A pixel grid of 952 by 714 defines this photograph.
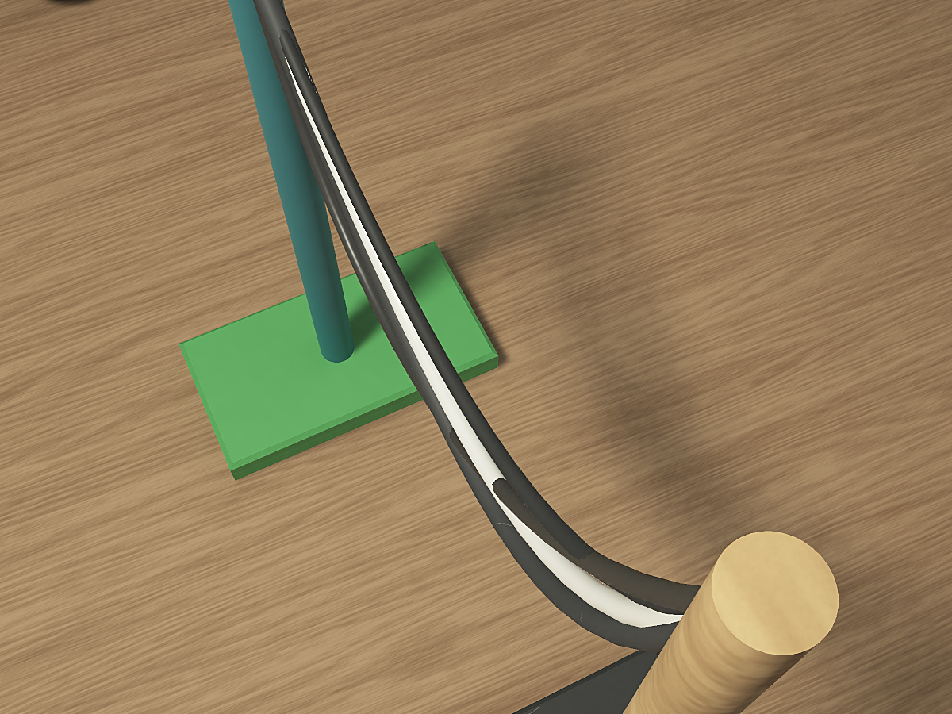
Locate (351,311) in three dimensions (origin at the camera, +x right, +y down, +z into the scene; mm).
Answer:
(-56, -20, 505)

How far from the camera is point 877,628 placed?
0.45m

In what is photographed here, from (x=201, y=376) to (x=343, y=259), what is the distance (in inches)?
3.58

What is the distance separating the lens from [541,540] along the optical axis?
0.24 meters

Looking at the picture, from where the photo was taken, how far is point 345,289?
510 millimetres

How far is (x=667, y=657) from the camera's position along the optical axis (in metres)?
0.16

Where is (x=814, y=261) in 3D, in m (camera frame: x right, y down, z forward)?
(0.160, -0.045, 0.535)

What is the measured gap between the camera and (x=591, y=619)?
0.21 m

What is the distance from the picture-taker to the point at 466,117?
57.5cm

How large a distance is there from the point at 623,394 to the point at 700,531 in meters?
0.07

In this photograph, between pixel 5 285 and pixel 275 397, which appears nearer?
pixel 275 397

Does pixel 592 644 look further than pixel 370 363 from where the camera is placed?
No

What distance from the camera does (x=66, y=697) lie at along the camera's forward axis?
0.44 metres

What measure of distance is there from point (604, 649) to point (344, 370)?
0.16 meters

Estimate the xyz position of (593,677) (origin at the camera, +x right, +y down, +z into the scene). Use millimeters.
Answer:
(45, 122, 430)

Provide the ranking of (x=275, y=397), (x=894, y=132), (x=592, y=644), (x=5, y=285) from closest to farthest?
(x=592, y=644) → (x=275, y=397) → (x=5, y=285) → (x=894, y=132)

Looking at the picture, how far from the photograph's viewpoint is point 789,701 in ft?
1.45

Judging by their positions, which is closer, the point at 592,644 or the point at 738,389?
the point at 592,644

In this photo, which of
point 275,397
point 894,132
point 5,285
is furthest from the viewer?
point 894,132

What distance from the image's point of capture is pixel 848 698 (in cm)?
44.1

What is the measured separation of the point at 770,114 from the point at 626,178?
86 mm

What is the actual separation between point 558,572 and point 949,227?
39.4 centimetres

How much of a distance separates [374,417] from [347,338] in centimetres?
3.8
